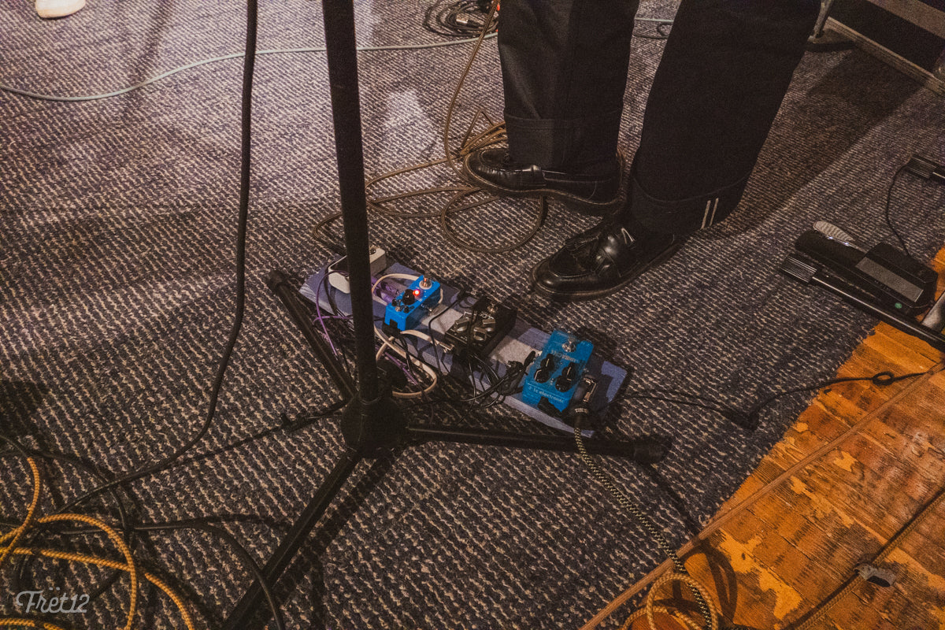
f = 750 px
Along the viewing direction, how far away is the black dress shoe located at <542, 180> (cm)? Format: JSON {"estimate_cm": 130}
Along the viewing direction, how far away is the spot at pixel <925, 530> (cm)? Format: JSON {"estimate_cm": 95}
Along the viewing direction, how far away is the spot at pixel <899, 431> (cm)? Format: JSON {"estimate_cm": 104}
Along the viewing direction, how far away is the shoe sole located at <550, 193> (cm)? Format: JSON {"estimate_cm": 131}
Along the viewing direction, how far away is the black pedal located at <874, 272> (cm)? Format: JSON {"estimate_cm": 120}
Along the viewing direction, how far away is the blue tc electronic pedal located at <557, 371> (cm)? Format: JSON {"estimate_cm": 100}
